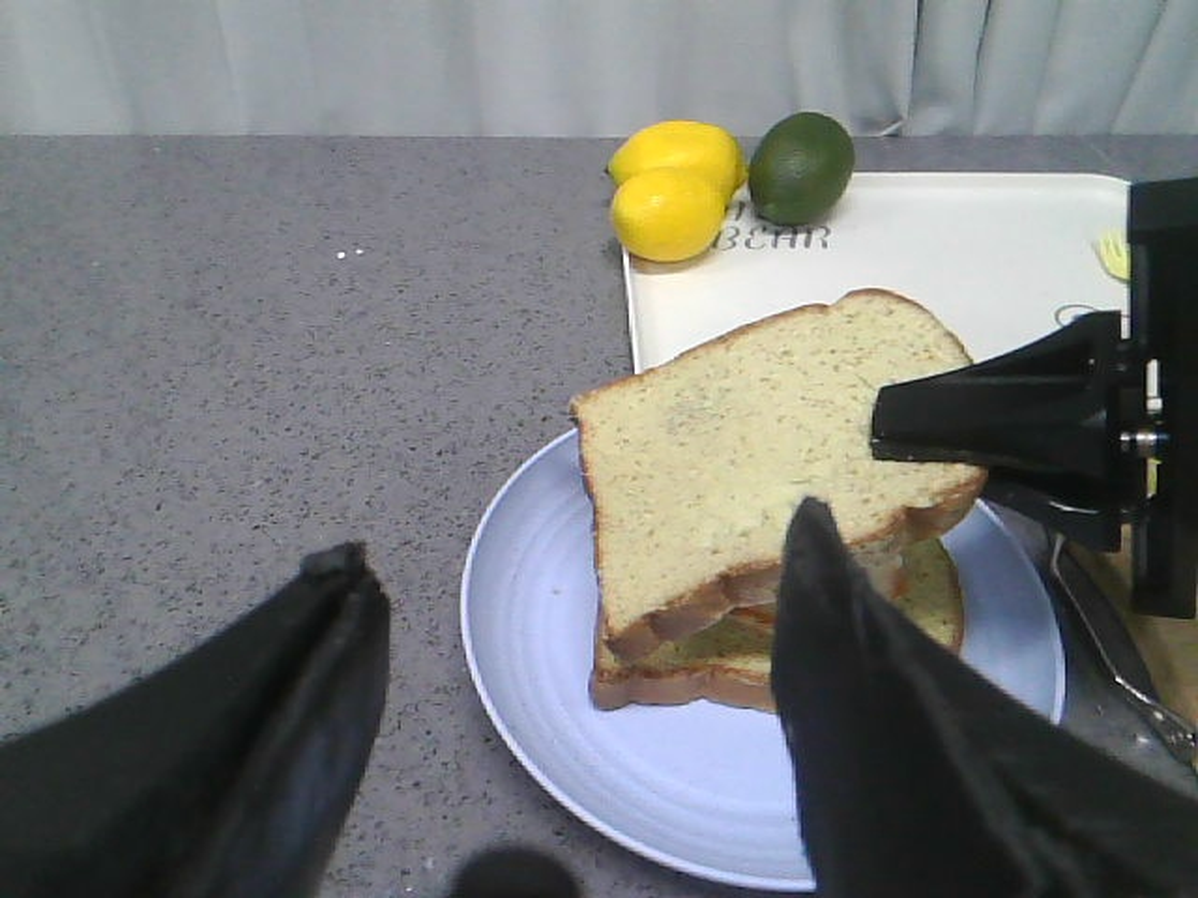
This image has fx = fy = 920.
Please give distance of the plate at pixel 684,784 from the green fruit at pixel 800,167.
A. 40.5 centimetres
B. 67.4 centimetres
A
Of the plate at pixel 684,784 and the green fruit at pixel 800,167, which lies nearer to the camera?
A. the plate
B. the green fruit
A
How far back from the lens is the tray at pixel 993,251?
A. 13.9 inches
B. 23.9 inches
B
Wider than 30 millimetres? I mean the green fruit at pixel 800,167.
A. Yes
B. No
A
